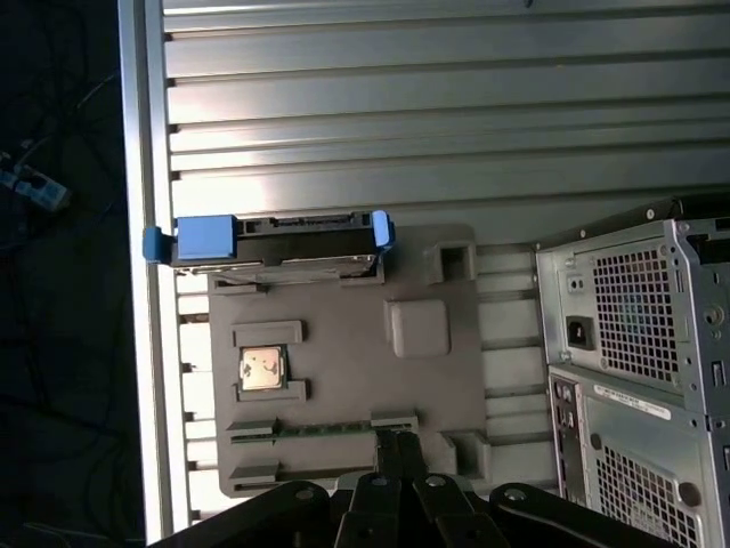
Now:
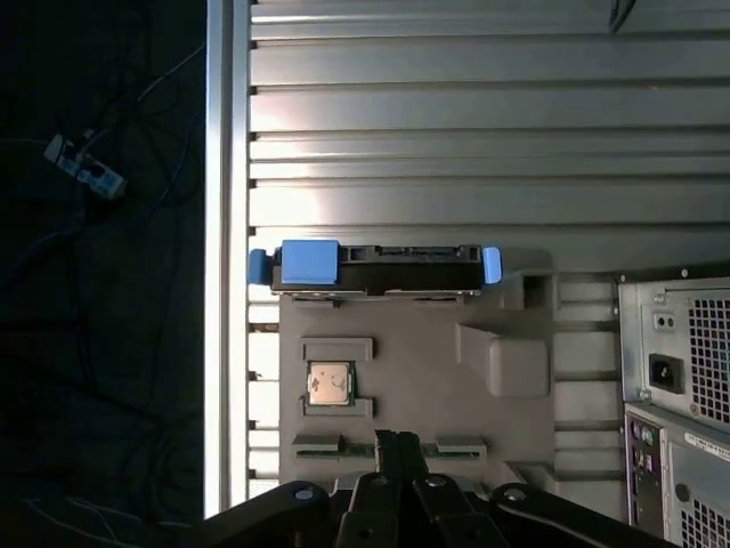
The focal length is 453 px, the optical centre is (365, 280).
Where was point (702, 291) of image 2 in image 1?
[601, 250]
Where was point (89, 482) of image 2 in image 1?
[48, 505]
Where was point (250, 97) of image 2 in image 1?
[167, 90]
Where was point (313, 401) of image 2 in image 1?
[246, 387]
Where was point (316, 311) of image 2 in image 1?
[243, 297]
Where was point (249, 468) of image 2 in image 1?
[188, 460]
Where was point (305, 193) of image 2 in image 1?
[228, 182]
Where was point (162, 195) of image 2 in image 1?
[109, 204]
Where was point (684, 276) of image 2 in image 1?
[583, 236]
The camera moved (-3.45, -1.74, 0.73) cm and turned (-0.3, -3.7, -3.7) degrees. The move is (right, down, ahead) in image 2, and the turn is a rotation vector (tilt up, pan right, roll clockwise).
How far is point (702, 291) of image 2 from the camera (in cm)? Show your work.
In image 1: (601, 250)
Lens distortion: small
With the camera's turn undone = (601, 250) rotated by (0.3, 3.7, 3.7) degrees = (641, 263)
Shift in x = 641 − 702 = -61 px
Pixels from centre = 641 − 365 = 276 px
Depth = (focal length × move right − pixels from centre × move ahead) ÷ shift = (453 × (-3.45) − 276 × 0.73) ÷ (-61) = (-1562.85 − 201.48) ÷ (-61) = -1764.33 ÷ (-61) = 28.9 cm
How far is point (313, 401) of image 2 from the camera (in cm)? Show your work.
In image 1: (246, 387)
Lens distortion: small
With the camera's turn undone = (246, 387) rotated by (0.3, 3.7, 3.7) degrees = (270, 376)
Shift in x = 270 − 313 = -43 px
Pixels from centre = 270 − 365 = -95 px
Depth = (focal length × move right − pixels from centre × move ahead) ÷ shift = (453 × (-3.45) − (-95) × 0.73) ÷ (-43) = (-1562.85 − (-69.35)) ÷ (-43) = -1493.5 ÷ (-43) = 34.7 cm
